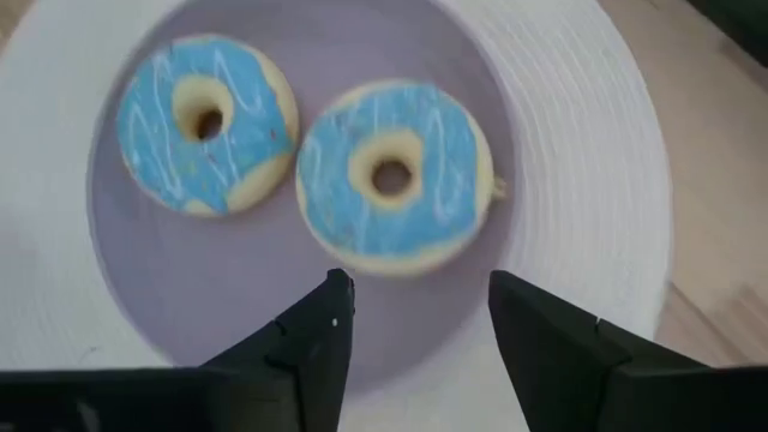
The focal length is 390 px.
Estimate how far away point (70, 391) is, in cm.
3.5
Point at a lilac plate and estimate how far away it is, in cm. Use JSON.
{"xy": [204, 276], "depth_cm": 19.4}
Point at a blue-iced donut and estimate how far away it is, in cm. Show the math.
Pixel: (207, 114)
Edges: (179, 210), (235, 42)
Size in the image = √((235 - 179)² + (210 - 42)²) = 177 px
Physical size ≈ 7.6 cm
Depth = focal length × physical size / size in the image = 390 × 7.6 / 177 = 16.7 cm
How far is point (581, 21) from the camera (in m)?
0.181
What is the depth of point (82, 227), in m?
0.208
